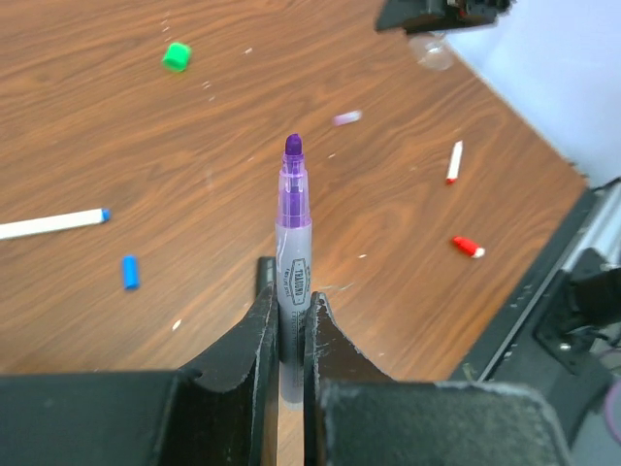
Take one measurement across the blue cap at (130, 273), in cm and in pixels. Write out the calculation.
Physical size ≈ 3.2 cm
Endpoints: (128, 255), (132, 289)
Size in the image = √((132 − 128)² + (289 − 255)²) = 34 px
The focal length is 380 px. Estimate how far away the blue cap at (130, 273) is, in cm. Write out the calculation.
Distance = focal length × physical size ÷ size in the image = 380 × 3.2 ÷ 34 = 35.8 cm
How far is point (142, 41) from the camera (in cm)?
47.7
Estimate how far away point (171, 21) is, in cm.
50.5
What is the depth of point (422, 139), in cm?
55.5
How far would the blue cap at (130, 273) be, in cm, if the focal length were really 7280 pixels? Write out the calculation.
Distance = focal length × physical size ÷ size in the image = 7280 × 3.2 ÷ 34 = 685.2 cm
